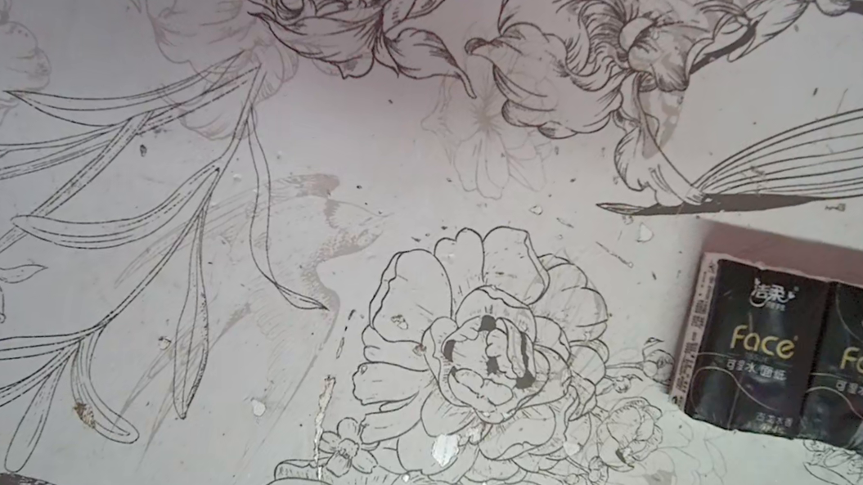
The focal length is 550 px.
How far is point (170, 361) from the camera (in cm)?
21.7
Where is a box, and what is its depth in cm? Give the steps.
Position in the image: (748, 343)
Edges: (729, 428), (766, 269)
Size in the image = √((766 - 729)² + (428 - 269)²) = 163 px
True size ≈ 6.0 cm
Distance = focal length · true size / size in the image = 550 · 6.0 / 163 = 20.2 cm
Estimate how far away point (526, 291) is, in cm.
22.8
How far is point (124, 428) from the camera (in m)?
0.218
